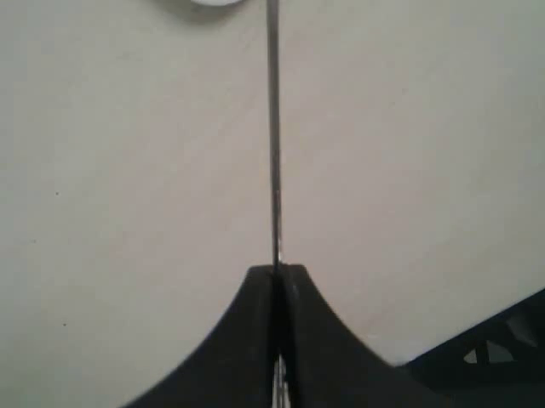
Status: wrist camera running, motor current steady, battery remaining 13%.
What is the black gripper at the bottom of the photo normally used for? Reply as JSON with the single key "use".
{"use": "grasping and holding objects"}
From the skewer at x=274, y=127, how far is the spot at pixel x=370, y=155, in meters?
0.056 metres
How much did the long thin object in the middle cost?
I can't tell its price from the photo.
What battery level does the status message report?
The status message reports 13% battery remaining.
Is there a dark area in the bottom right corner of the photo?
Yes, the bottom right corner is dark.
Looking at this photo, is the skewer at x=274, y=127 or the spot at pixel x=183, y=332 farther from where the picture was taken?
the spot at pixel x=183, y=332
Work out how far the spot at pixel x=525, y=66 is from the camera's viewpoint. Report lengths in meters.
0.209 metres
